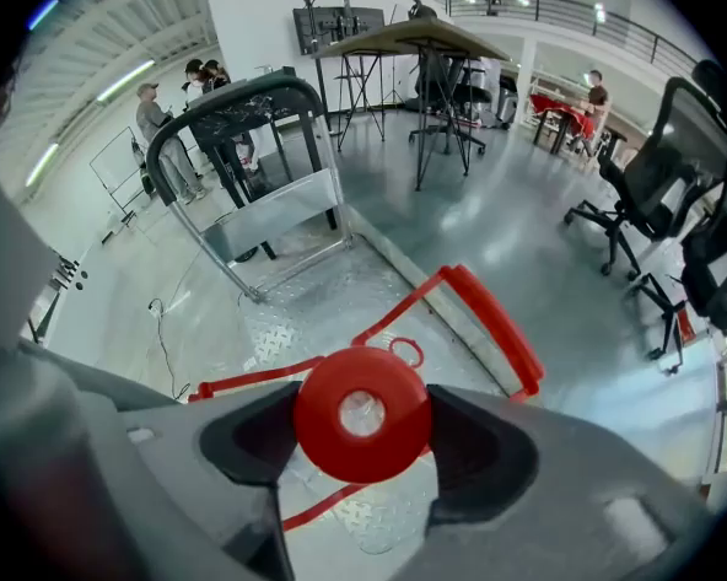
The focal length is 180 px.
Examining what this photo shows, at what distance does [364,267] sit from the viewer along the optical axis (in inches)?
30.77

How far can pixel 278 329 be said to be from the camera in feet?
2.167

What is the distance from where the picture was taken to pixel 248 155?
3.911ft

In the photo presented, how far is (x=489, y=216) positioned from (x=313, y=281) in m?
0.866

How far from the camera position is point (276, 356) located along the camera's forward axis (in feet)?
1.990

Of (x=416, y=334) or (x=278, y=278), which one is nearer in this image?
(x=416, y=334)

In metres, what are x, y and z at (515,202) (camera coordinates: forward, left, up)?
(0.817, -0.855, 0.504)

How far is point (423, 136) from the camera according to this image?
69.4cm

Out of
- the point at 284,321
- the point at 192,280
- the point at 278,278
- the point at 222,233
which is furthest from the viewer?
the point at 192,280

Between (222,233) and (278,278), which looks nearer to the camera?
(222,233)

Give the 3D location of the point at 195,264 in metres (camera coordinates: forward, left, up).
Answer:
(1.190, 1.345, 0.211)

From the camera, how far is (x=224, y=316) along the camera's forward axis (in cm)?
91.6

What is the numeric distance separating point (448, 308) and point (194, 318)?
1.393 m

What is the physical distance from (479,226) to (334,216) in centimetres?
85.3

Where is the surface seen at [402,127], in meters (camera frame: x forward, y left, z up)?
(1.684, -0.432, 1.852)

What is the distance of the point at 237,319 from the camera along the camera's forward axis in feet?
2.931

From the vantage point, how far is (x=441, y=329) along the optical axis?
0.610 meters

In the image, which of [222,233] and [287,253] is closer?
[222,233]

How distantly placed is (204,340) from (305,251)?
0.803 metres

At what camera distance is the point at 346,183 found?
3.199ft

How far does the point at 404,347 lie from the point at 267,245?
37.52 inches

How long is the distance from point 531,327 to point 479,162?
1293 millimetres

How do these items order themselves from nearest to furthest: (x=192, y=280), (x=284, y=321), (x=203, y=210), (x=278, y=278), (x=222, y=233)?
(x=222, y=233)
(x=284, y=321)
(x=278, y=278)
(x=192, y=280)
(x=203, y=210)
